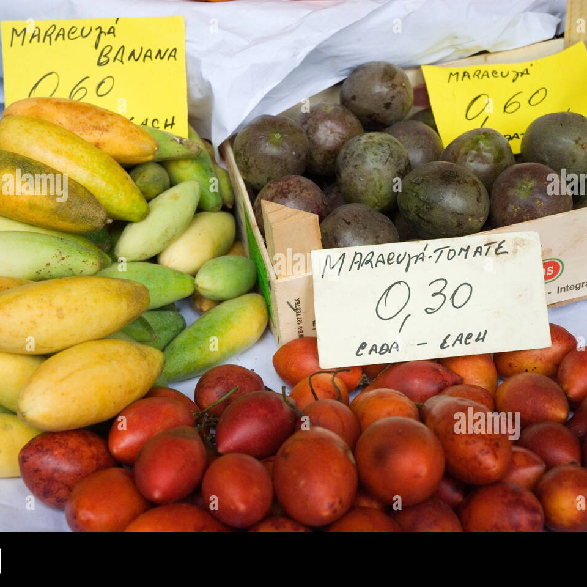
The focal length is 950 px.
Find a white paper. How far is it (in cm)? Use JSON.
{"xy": [428, 298], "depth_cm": 59.8}
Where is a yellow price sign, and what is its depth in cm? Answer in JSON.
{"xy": [515, 93], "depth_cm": 77.2}
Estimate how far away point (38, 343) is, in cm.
52.8
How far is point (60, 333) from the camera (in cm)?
53.1
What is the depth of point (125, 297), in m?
0.56
